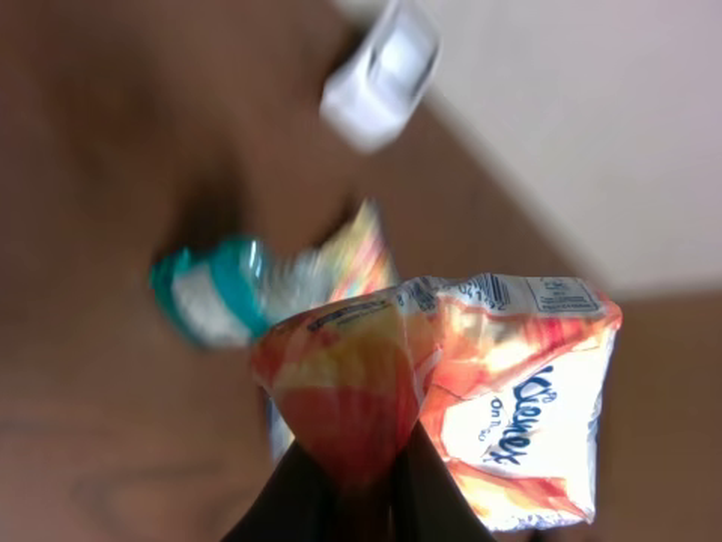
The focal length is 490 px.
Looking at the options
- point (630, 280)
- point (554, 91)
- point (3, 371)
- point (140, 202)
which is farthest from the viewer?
point (630, 280)

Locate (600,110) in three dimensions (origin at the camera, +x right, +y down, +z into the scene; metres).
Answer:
(0.313, -0.209, 0.641)

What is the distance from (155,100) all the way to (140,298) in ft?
0.553

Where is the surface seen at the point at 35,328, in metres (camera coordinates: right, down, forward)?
(-0.223, 0.040, 0.328)

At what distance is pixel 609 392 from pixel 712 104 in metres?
0.604

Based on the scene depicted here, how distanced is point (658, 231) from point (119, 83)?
0.826m

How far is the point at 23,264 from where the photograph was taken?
0.327 meters

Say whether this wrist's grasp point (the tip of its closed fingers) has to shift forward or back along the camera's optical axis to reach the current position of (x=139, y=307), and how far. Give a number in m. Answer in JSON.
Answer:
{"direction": "forward", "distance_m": 0.283}

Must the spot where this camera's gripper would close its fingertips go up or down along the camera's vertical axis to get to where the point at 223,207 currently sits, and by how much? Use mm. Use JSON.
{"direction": "up", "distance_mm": 92}

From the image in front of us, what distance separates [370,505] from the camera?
7.6cm

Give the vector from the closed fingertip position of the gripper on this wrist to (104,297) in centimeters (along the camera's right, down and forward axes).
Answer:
(-19.0, -1.4, 26.7)

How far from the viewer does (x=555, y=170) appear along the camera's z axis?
761 millimetres

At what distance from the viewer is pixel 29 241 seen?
331 mm

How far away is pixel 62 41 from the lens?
1.189ft

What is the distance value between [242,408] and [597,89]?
1.841ft

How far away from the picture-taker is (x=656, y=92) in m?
0.596

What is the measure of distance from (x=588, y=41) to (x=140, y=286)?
54.4 cm

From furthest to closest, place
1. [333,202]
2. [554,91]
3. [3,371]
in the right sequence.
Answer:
[554,91], [333,202], [3,371]

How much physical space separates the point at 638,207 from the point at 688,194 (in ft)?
0.227

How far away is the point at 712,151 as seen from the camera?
65.4 centimetres

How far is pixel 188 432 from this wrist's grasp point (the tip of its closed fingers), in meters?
0.343

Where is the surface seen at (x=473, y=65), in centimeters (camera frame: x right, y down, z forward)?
(14.3, -26.3, 62.8)

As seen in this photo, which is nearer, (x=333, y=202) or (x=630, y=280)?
(x=333, y=202)

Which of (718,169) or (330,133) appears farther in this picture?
(718,169)

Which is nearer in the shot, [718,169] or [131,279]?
[131,279]

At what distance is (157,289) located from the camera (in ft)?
1.265

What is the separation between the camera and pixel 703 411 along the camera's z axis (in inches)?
34.16
